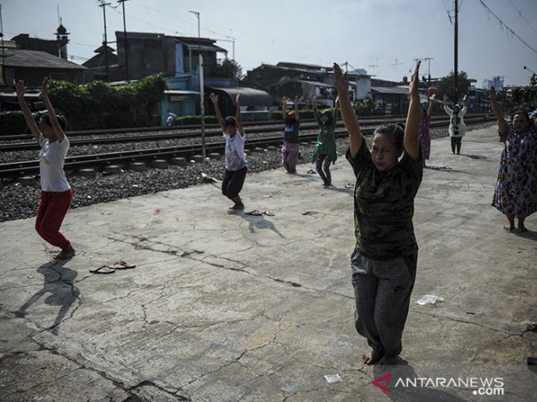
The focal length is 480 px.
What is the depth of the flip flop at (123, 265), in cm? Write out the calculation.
Edges: (111, 266), (136, 265)
Real size ~ 28.8 cm
Size in pixels = sqrt((136 - 111)**2 + (266 - 265)**2) = 25 px
Depth = focal length * real size / size in pixels = 480 * 28.8 / 25 = 553.0 cm
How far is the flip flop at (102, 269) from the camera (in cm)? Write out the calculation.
Edges: (89, 270), (115, 270)
Real size ~ 30.1 cm
Size in pixels = 115 - 89 = 26 px
Depth = focal length * real size / size in pixels = 480 * 30.1 / 26 = 555.7 cm
